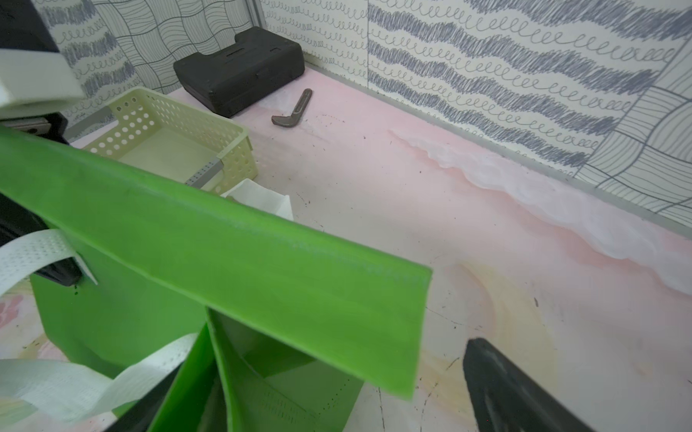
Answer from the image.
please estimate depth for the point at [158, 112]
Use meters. 0.486 meters.
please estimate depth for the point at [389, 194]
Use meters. 0.392 meters.
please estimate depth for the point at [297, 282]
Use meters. 0.069 meters.
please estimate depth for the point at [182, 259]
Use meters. 0.076 meters.
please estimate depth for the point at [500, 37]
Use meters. 0.359 meters.
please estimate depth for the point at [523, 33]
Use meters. 0.339 meters.
